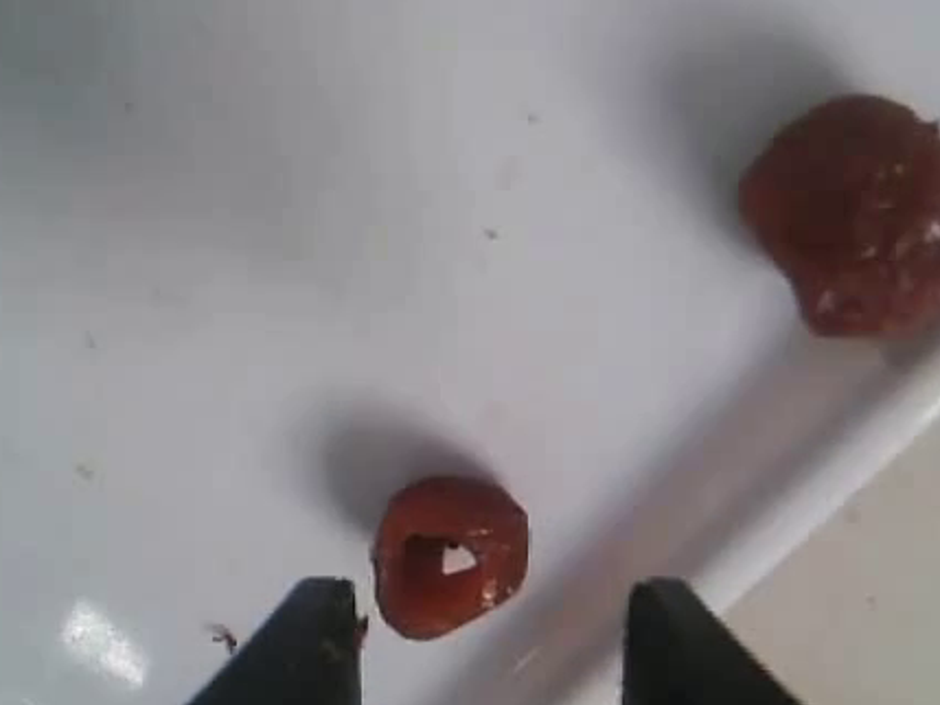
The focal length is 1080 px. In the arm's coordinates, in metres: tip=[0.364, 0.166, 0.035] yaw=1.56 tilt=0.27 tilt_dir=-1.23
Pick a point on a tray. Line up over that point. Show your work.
Tray: at (237, 204)
Spot straight below the gripper: (558, 451)
Error right in the picture ≈ -0.049 m
Error up in the picture ≈ 0.031 m
Picture right, in the arm's axes = (cos(yaw), sin(yaw)) = (cos(1.56), sin(1.56)) = (0.011, 1.000)
Picture up, in the arm's axes = (-sin(yaw), cos(yaw)) = (-1.000, 0.011)
Move = error right × picture right + error up × picture up = -0.049 × (0.011, 1.000) + 0.031 × (-1.000, 0.011) = (-0.032, -0.049) m
New position = tip + move = (0.364, 0.166) + (-0.032, -0.049) = (0.332, 0.117) m
Distance to move = √((-0.032)² + (-0.049)²) = 0.059 m
Lined up before moving (within 0.02 m)? 0.059 ≥ 0.02, so no
